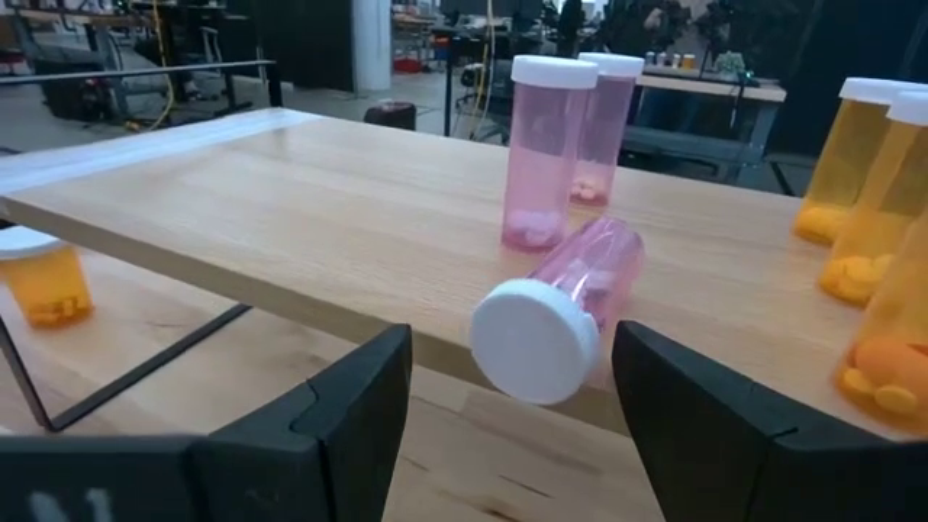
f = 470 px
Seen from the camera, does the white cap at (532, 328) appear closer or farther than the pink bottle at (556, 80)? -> Closer.
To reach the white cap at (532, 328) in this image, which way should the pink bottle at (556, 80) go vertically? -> Down.
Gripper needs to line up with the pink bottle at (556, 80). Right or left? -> Right.
